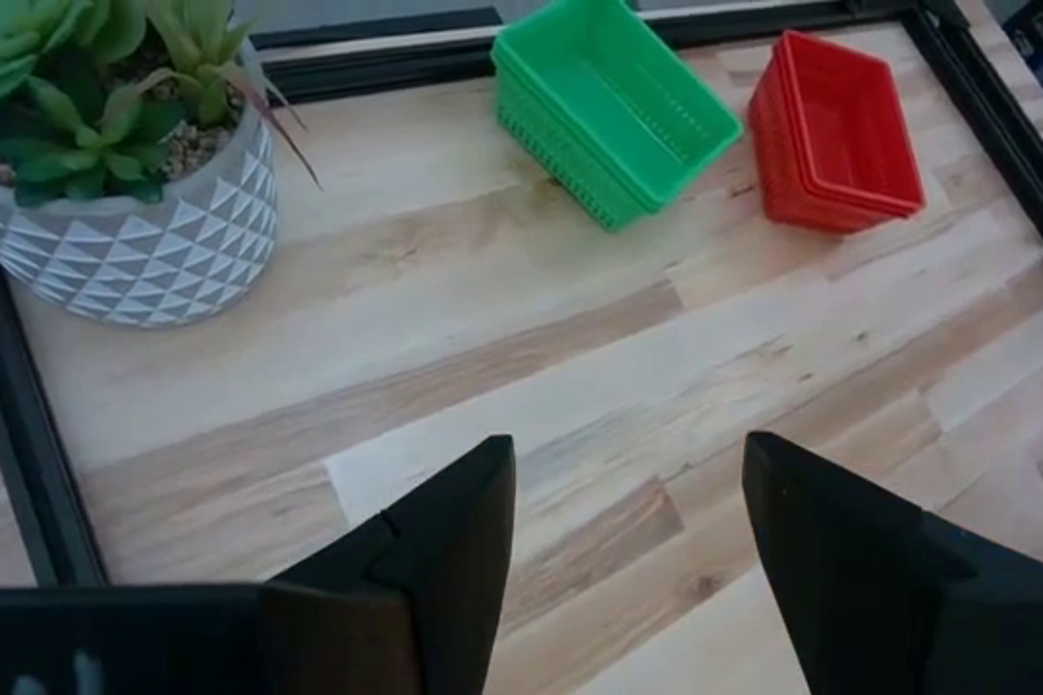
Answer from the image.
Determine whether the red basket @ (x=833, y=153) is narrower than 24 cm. Yep
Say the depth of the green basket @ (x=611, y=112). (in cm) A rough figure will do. ~49 cm
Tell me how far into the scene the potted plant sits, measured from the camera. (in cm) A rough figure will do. ~23 cm
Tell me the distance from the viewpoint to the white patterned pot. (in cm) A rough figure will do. ~27 cm
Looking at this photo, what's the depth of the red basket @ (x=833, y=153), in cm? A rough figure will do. ~57 cm
